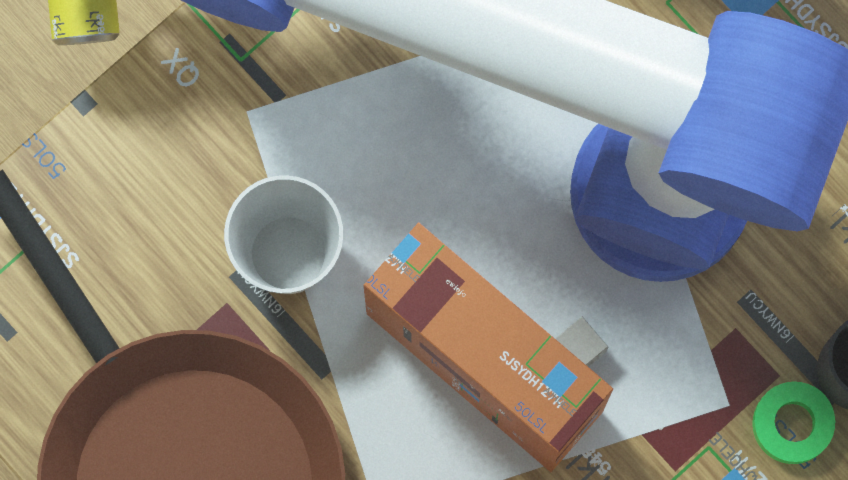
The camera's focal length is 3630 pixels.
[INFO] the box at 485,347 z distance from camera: 272 cm
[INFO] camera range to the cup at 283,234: 289 cm
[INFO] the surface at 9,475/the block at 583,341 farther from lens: the surface at 9,475
